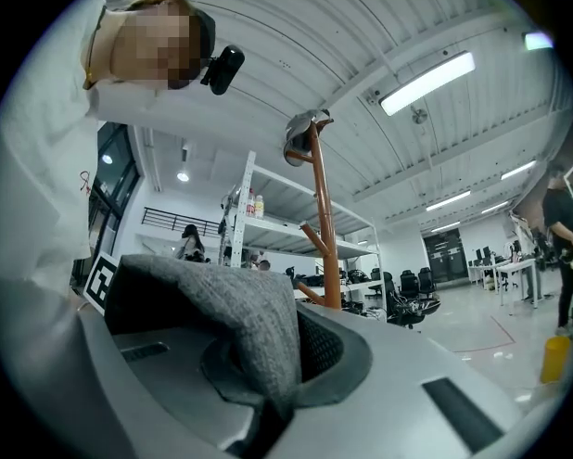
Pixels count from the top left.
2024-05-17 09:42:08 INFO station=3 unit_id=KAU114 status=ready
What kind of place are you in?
You are in a large indoor workspace with a white ceiling and a pale, shiny floor.
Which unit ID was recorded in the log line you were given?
The recorded unit ID is KAU114.
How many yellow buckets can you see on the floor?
One yellow bucket
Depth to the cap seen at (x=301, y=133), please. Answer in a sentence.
The cap seen at (x=301, y=133) has a depth from the camera of 36 centimeters.
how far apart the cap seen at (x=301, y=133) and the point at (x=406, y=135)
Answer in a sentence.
Measured point to point, the cap seen at (x=301, y=133) and the point at (x=406, y=135) are 230 centimeters apart.
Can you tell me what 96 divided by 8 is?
Twelve
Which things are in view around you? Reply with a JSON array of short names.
["grey cloth", "wooden stand", "white shelving unit", "office chairs", "white table", "yellow bucket", "ceiling lights", "people"]
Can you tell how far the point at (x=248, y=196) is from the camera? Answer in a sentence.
The photo places the point at (x=248, y=196) at a depth of 84 centimeters.
